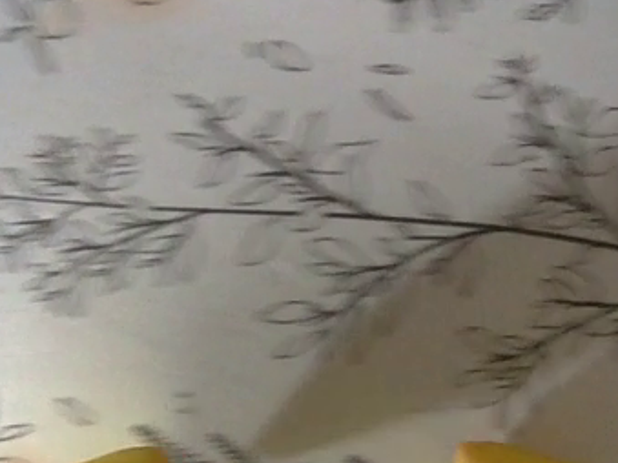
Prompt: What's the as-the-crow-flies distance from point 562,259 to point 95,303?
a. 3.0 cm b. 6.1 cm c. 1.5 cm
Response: b

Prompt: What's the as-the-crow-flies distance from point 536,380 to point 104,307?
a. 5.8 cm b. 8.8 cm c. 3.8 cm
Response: a

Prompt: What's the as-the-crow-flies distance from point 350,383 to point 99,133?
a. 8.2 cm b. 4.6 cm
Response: b

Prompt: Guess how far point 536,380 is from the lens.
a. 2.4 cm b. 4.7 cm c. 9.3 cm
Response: c

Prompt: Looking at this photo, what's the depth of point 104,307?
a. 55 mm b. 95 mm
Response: b

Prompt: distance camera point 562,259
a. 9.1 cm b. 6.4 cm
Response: a

